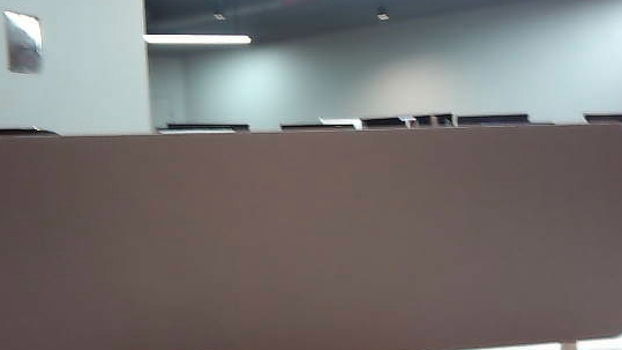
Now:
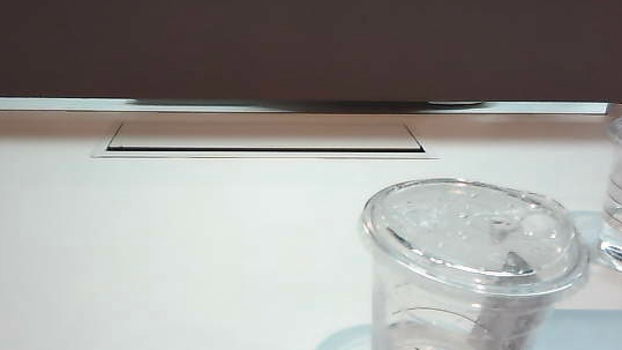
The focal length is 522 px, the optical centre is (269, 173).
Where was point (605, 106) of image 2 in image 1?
[558, 346]
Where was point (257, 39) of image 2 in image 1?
[226, 309]
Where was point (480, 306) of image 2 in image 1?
out of view
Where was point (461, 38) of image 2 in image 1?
[412, 295]
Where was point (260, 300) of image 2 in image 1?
out of view
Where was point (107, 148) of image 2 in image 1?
out of view
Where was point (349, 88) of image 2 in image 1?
[316, 348]
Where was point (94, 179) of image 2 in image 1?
out of view
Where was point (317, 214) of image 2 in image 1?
out of view
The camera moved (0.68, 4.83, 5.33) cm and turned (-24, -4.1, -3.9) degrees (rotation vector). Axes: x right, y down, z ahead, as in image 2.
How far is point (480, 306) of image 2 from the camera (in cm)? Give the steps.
Match in image 1: out of view, so can't triangulate
Depth by eye ≈ 21.4 cm
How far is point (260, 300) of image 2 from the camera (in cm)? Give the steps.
Match in image 1: out of view, so can't triangulate
Depth by eye ≈ 37.9 cm
